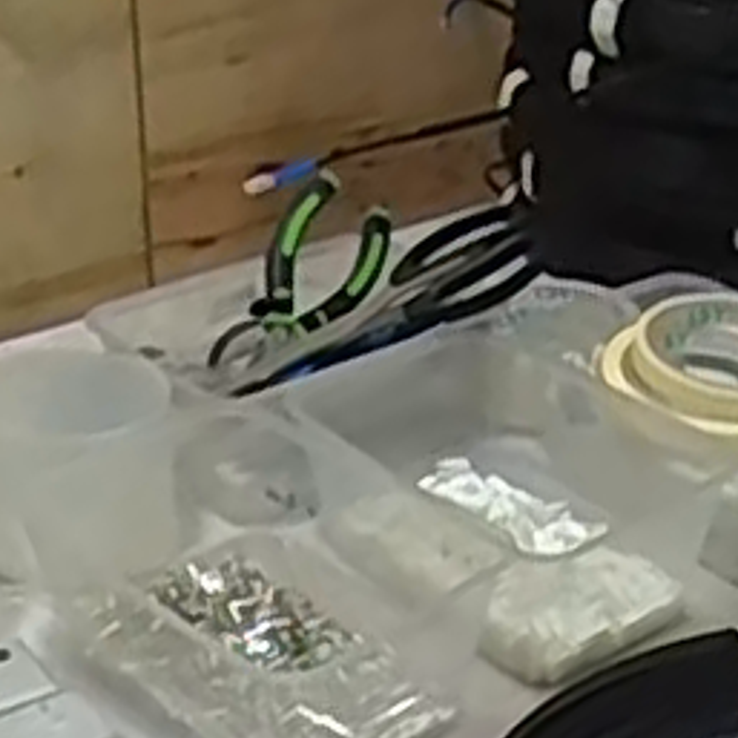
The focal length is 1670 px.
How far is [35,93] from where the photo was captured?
1.02 m

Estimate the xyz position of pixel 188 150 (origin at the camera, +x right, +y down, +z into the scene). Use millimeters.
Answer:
(-115, -139, 1103)

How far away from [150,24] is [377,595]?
1.626 feet

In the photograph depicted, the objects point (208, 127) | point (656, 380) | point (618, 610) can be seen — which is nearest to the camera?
point (618, 610)

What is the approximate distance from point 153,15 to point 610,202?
312 mm

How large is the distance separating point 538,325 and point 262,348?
5.94 inches

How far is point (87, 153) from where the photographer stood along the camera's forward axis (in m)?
1.06

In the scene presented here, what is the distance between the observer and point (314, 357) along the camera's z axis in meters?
0.79

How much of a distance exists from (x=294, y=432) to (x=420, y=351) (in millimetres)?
95

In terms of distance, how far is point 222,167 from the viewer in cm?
112.3

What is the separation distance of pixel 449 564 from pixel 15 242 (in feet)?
1.58

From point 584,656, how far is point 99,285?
541 mm

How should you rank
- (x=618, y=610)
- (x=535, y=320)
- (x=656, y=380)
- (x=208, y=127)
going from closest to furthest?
(x=618, y=610) → (x=656, y=380) → (x=535, y=320) → (x=208, y=127)

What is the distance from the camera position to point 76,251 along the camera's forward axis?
42.06 inches

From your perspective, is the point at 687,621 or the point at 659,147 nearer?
the point at 687,621

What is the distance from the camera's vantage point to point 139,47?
105.5 cm

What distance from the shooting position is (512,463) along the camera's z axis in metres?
0.80

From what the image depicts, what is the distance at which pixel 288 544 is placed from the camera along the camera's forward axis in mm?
721

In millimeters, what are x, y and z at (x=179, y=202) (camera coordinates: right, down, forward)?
(-122, -107, 1116)

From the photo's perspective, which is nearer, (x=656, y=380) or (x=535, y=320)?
(x=656, y=380)

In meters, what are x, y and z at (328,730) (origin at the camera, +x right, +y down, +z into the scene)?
(-0.014, 0.129, 0.591)

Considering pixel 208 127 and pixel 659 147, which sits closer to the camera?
pixel 659 147

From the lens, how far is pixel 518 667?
631 mm
